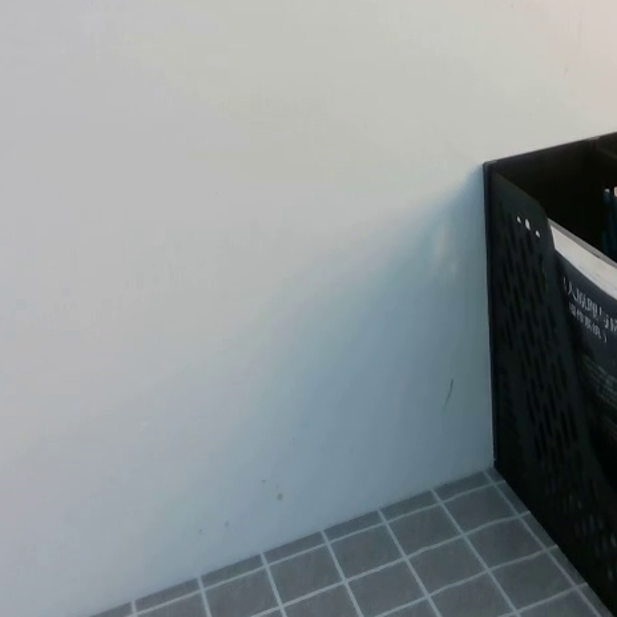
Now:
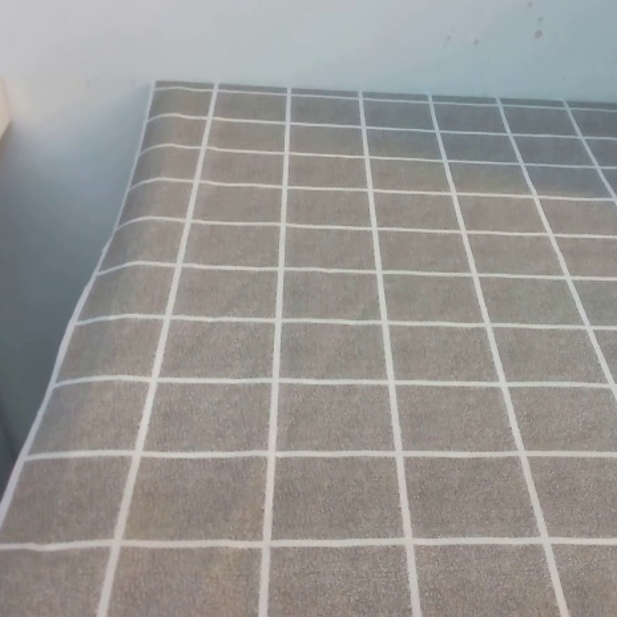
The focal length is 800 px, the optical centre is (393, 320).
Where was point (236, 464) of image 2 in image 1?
out of view
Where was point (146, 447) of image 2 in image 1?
out of view
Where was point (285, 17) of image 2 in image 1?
[37, 580]
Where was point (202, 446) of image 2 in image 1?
out of view
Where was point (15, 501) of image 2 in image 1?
out of view
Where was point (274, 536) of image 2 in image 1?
out of view
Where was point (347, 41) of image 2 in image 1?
[104, 573]
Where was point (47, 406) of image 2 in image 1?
out of view
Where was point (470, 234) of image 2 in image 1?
out of view
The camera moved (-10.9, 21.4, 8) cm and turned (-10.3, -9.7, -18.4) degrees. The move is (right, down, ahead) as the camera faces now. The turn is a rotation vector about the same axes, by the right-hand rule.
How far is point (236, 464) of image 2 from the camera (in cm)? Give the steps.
Match in image 1: out of view, so can't triangulate
Depth by eye ≈ 31.7 cm
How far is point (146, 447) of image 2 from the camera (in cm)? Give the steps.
Match in image 1: out of view, so can't triangulate
Depth by eye ≈ 32.0 cm
